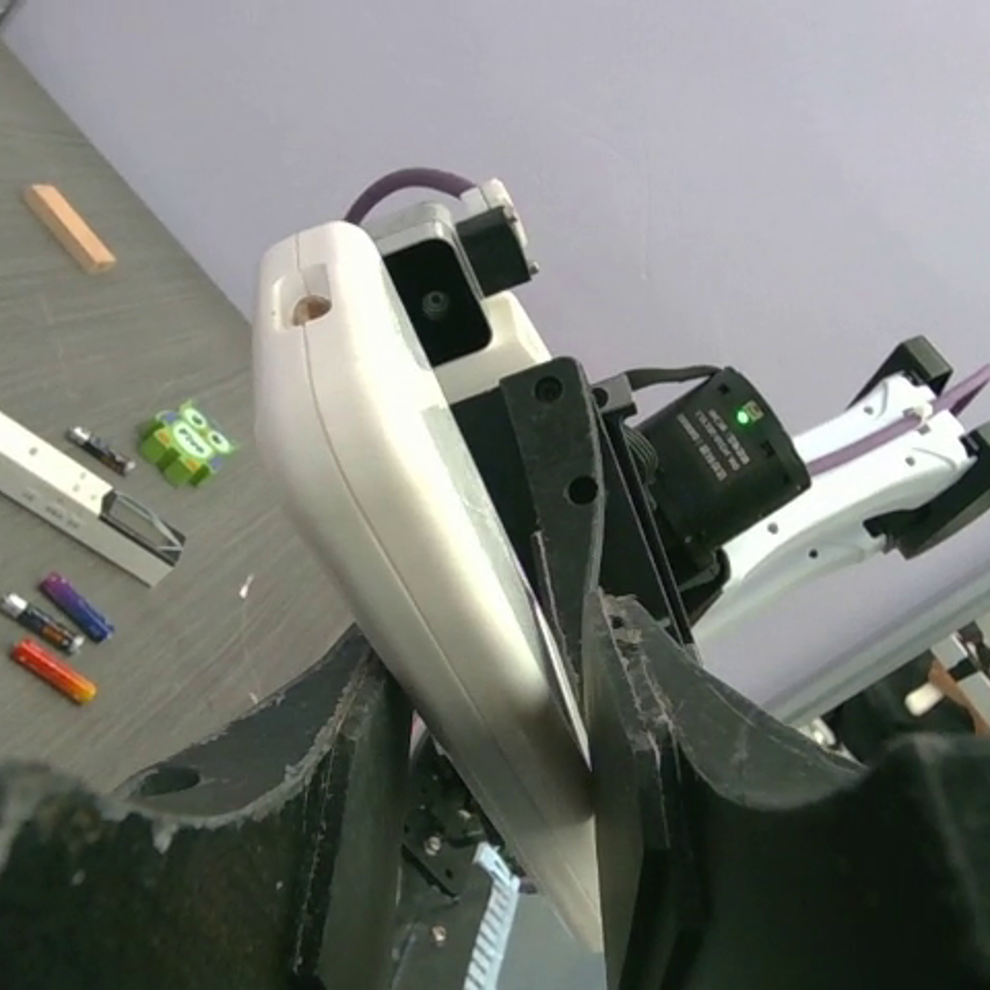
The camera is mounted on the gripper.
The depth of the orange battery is 42.9 cm.
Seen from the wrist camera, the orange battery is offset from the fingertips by 23.6 cm left.
